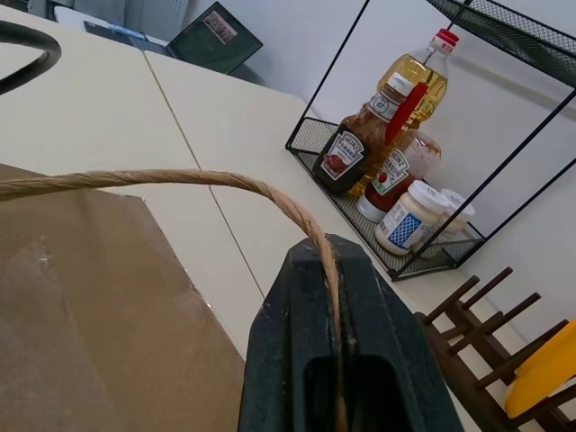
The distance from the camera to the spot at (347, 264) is 7.3 cm.
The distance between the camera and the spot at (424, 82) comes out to 48.0 cm.
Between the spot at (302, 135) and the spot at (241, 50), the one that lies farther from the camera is the spot at (241, 50).
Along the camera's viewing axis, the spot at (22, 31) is 11.1 cm out.
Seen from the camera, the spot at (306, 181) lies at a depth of 54.5 cm.
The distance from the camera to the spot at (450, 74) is 57.2 cm.
